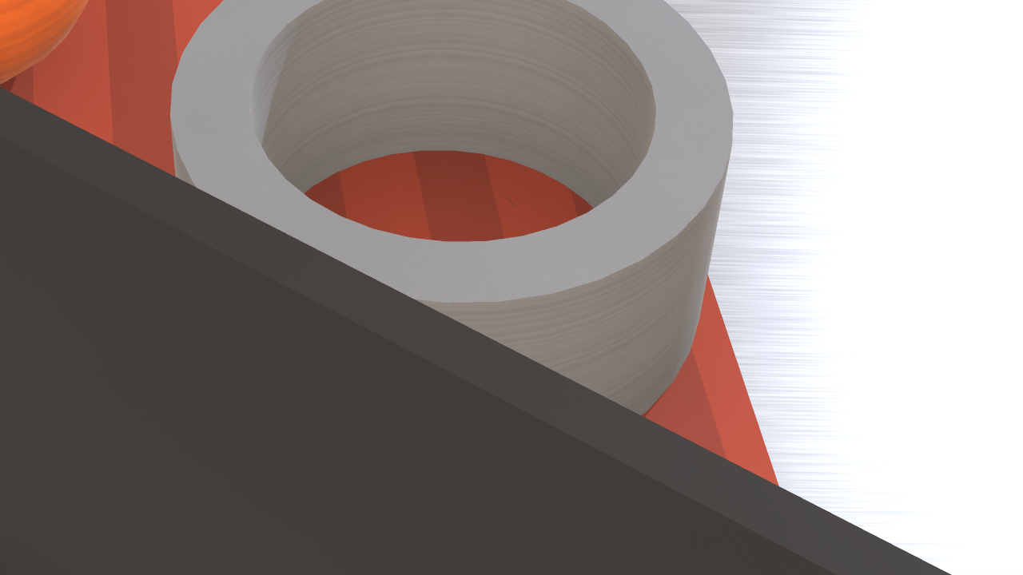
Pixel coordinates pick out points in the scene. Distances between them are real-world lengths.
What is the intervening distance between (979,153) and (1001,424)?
0.080 m

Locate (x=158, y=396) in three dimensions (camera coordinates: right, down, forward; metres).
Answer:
(-0.048, 0.015, 0.267)

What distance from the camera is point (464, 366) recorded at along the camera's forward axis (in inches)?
8.92

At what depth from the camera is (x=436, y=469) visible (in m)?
0.240

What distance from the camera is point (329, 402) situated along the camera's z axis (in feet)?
0.800

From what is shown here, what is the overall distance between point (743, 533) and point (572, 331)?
0.133 metres

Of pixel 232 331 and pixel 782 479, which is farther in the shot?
pixel 782 479

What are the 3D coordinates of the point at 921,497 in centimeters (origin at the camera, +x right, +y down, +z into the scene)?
(7.8, 4.0, 37.3)

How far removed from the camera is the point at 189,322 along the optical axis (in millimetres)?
251

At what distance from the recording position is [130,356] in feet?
0.868

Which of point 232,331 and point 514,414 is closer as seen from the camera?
point 514,414

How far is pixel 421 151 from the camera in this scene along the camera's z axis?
0.428 m

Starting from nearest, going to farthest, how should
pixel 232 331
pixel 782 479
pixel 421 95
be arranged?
1. pixel 232 331
2. pixel 782 479
3. pixel 421 95

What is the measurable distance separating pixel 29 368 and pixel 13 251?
2.5cm

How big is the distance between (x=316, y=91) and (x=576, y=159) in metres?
0.057

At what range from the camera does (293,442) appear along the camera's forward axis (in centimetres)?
25.5

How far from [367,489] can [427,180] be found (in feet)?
0.581

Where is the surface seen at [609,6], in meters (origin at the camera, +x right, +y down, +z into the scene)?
(0.019, -0.056, 0.390)

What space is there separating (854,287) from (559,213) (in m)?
0.064

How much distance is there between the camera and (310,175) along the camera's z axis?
0.416 metres

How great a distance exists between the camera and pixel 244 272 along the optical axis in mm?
237

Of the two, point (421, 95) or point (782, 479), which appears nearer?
point (782, 479)

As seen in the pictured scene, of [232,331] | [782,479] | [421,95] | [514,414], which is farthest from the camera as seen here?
[421,95]
